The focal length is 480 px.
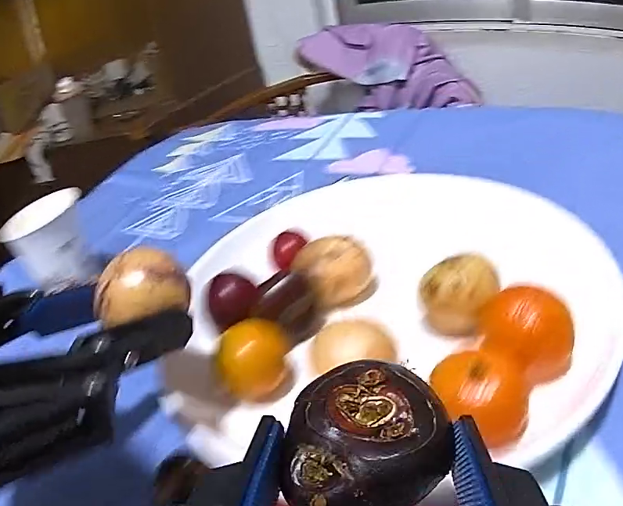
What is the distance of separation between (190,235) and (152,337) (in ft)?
0.876

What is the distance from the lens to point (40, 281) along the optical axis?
0.365 m

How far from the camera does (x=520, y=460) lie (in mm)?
149

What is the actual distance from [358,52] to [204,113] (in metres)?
0.445

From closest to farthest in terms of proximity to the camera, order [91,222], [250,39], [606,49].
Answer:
[91,222], [606,49], [250,39]

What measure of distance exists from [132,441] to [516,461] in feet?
0.663

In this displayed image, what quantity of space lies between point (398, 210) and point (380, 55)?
2.676 feet

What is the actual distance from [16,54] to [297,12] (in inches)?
46.63

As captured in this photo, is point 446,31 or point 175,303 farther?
point 446,31

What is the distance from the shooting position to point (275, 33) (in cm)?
140.5

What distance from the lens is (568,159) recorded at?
0.398 m

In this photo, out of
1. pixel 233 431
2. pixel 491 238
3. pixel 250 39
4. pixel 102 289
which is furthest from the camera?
pixel 250 39

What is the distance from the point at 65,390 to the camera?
0.122 m

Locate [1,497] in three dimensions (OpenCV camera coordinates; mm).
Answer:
(-198, 141, 224)

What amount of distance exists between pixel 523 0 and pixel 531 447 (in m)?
1.354

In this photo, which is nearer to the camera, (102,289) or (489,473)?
(489,473)

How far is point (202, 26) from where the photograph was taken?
4.029 feet

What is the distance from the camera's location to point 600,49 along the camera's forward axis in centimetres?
102.2

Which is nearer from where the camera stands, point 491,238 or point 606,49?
point 491,238

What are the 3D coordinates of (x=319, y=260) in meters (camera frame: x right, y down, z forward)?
(0.005, 0.004, 0.279)

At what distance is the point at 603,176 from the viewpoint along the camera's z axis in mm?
367

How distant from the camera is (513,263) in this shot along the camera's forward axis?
0.929 feet

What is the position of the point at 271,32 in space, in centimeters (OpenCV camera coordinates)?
(-14.1, -69.6, 140.8)
